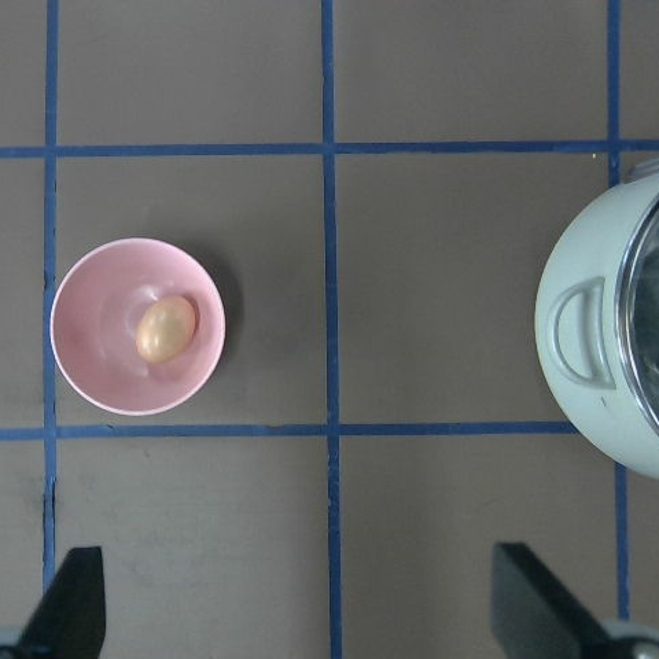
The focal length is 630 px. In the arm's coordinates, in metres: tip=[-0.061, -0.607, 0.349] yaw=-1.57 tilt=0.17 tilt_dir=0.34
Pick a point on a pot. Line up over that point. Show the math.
Pot: at (607, 298)
Going straight down, the gripper lands at: (285, 428)
Error right in the image ≈ 0.204 m
Error up in the image ≈ 0.088 m
Image right, in the arm's axes = (cos(yaw), sin(yaw)) = (cos(-1.57), sin(-1.57)) = (0.001, -1.000)
Image up, in the arm's axes = (-sin(yaw), cos(yaw)) = (1.000, 0.001)
Move = error right · image right + error up · image up = 0.204 · (0.001, -1.000) + 0.088 · (1.000, 0.001) = (0.088, -0.204) m
New position = tip + move = (-0.061, -0.607) + (0.088, -0.204) = (0.027, -0.811) m
Length of the move = √(0.088² + (-0.204)²) = 0.222 m
Lined up to begin with (within 0.02 m)? 0.222 ≥ 0.02, so no
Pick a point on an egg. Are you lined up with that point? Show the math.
Egg: at (165, 330)
Going straight down, the gripper lands at: (285, 428)
Error right in the image ≈ -0.089 m
Error up in the image ≈ 0.077 m
Image right, in the arm's axes = (cos(yaw), sin(yaw)) = (cos(-1.57), sin(-1.57)) = (0.001, -1.000)
Image up, in the arm's axes = (-sin(yaw), cos(yaw)) = (1.000, 0.001)
Move = error right · image right + error up · image up = -0.089 · (0.001, -1.000) + 0.077 · (1.000, 0.001) = (0.077, 0.089) m
New position = tip + move = (-0.061, -0.607) + (0.077, 0.089) = (0.016, -0.518) m
Length of the move = √(0.077² + 0.089²) = 0.118 m
Lined up (within 0.02 m)? 0.118 ≥ 0.02, so no
